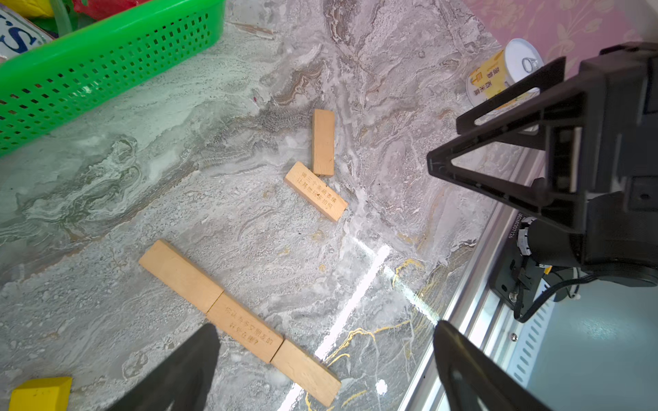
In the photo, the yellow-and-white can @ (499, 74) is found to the right of the gripper.
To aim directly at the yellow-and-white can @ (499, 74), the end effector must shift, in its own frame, up.
